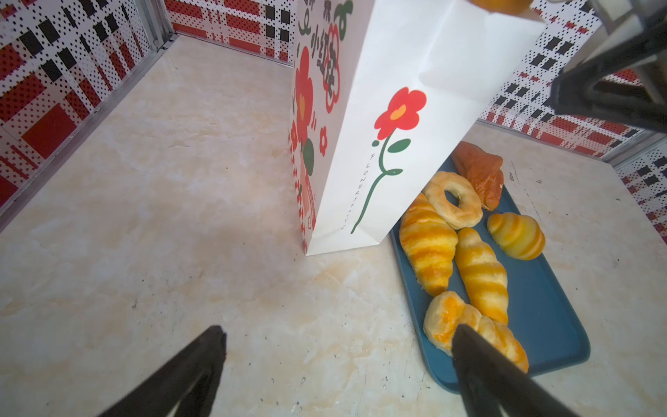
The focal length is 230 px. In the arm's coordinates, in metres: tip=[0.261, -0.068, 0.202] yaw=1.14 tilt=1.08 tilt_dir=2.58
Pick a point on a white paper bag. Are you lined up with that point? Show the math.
White paper bag: at (401, 67)
Spot straight below the gripper: (293, 364)
Error right in the picture ≈ 0.028 m
Error up in the picture ≈ 0.124 m
Picture right, in the arm's axes = (cos(yaw), sin(yaw)) = (cos(1.14), sin(1.14)) = (0.418, 0.909)
Picture up, in the arm's axes = (-sin(yaw), cos(yaw)) = (-0.909, 0.418)
Move = error right · picture right + error up · picture up = 0.028 · (0.418, 0.909) + 0.124 · (-0.909, 0.418) = (-0.101, 0.077) m
Target = tip + move = (0.261, -0.068) + (-0.101, 0.077) = (0.160, 0.009) m
Length of the move = √((-0.101)² + 0.077²) = 0.127 m
Lined up (within 0.02 m)? 0.127 ≥ 0.02, so no
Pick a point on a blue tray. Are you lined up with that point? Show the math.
Blue tray: at (545, 325)
Spot straight below the gripper: (293, 364)
Error right in the picture ≈ 0.360 m
Error up in the picture ≈ 0.045 m
Picture right, in the arm's axes = (cos(yaw), sin(yaw)) = (cos(1.14), sin(1.14)) = (0.418, 0.909)
Picture up, in the arm's axes = (-sin(yaw), cos(yaw)) = (-0.909, 0.418)
Move = error right · picture right + error up · picture up = 0.360 · (0.418, 0.909) + 0.045 · (-0.909, 0.418) = (0.110, 0.346) m
Target = tip + move = (0.261, -0.068) + (0.110, 0.346) = (0.371, 0.278) m
Length of the move = √(0.110² + 0.346²) = 0.363 m
Lined up (within 0.02 m)? 0.363 ≥ 0.02, so no
